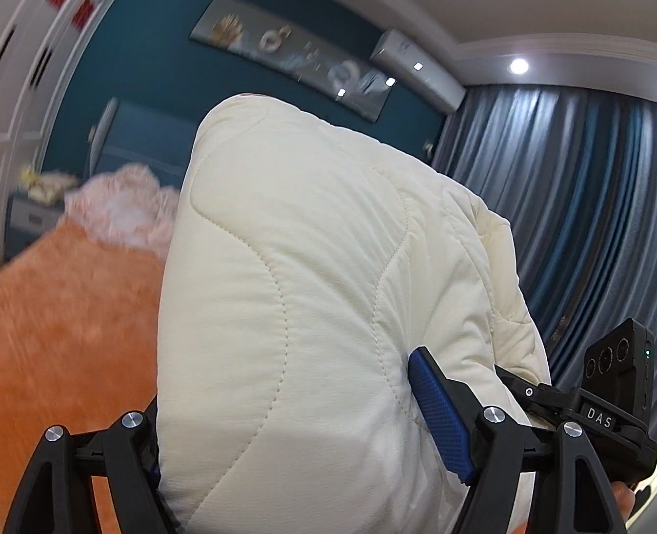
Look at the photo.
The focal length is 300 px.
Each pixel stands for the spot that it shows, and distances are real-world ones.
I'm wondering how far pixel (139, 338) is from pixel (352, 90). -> My estimate is 6.5 ft.
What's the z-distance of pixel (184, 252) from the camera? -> Approximately 0.3 ft.
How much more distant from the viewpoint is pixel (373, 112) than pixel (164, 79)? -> It's 2.1 ft farther away.
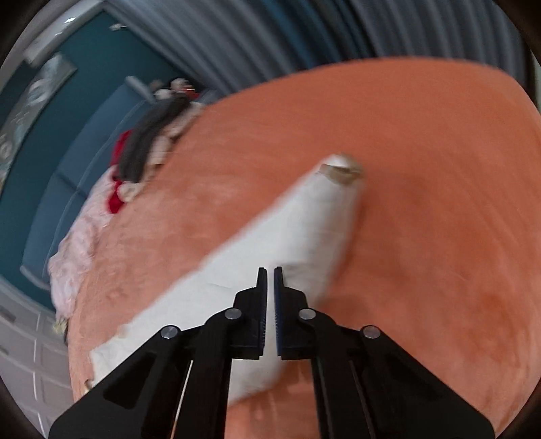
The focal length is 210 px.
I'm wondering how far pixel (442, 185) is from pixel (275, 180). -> My estimate is 0.7 ft.
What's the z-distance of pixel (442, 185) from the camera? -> Approximately 0.5 ft.
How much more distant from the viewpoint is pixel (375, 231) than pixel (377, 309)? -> It's 0.1 ft farther away.
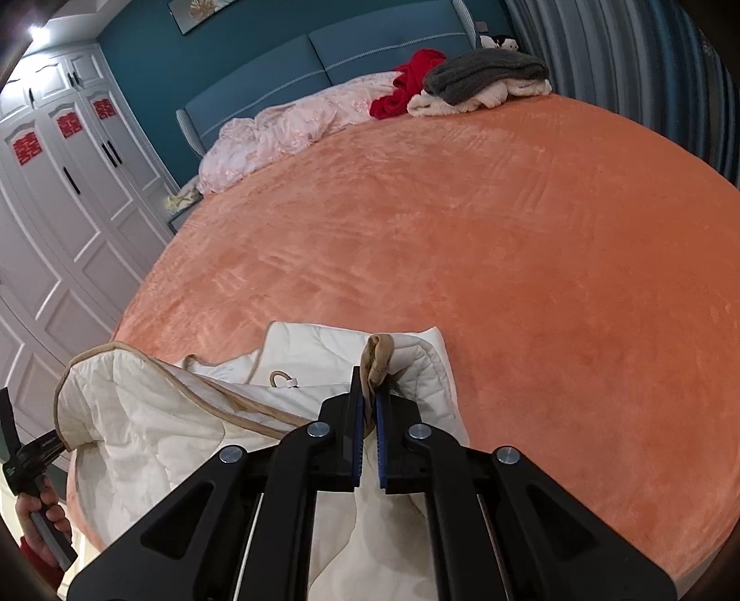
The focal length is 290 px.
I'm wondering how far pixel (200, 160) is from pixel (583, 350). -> My estimate is 6.9 ft.
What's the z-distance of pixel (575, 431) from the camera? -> Approximately 0.5 ft.
